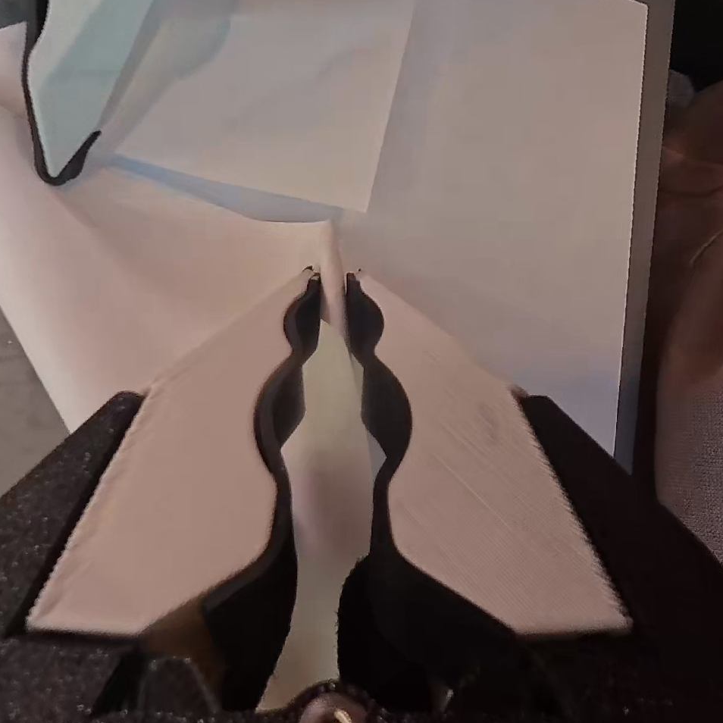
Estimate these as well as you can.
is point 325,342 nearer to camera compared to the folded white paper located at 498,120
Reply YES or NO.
YES
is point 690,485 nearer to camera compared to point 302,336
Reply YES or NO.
NO
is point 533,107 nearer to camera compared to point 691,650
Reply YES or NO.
NO
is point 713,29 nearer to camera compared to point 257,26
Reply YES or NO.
NO
